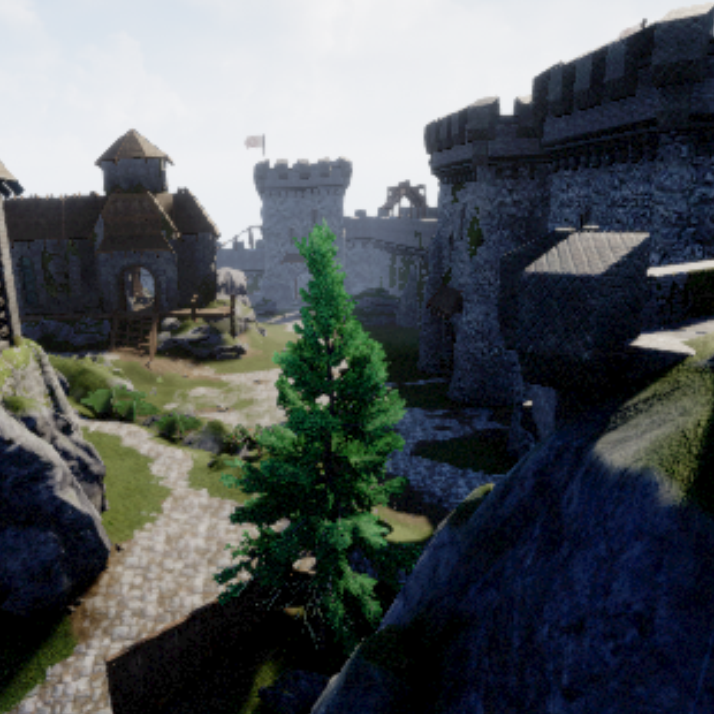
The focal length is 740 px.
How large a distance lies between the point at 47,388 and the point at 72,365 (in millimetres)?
13219

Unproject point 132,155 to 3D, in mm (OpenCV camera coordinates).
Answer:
(-18394, -15849, 60290)

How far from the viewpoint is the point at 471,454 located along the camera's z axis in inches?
1471

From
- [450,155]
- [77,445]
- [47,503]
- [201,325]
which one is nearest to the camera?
[47,503]

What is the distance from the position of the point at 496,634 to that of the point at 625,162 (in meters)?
23.6

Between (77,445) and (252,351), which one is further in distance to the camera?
(252,351)

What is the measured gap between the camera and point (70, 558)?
19.1 metres

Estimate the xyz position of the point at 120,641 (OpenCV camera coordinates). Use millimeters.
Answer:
(-6311, 7597, 18207)

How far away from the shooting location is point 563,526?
32.2ft

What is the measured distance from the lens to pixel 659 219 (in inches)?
1076

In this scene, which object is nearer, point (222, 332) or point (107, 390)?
point (107, 390)

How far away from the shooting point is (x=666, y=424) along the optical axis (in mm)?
9139

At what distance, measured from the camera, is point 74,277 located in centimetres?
6069

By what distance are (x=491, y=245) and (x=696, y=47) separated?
21392 mm

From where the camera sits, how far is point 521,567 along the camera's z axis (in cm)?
1011

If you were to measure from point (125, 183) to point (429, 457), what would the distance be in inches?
1490

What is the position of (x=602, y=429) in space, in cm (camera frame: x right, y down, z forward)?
(325, 106, 1038)

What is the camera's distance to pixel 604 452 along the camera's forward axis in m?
9.57

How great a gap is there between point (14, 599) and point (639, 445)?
1607 centimetres

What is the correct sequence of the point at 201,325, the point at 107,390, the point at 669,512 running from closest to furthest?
the point at 669,512 → the point at 107,390 → the point at 201,325

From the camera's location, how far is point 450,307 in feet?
163

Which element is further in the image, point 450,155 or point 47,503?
point 450,155

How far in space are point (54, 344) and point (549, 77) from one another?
37845 mm
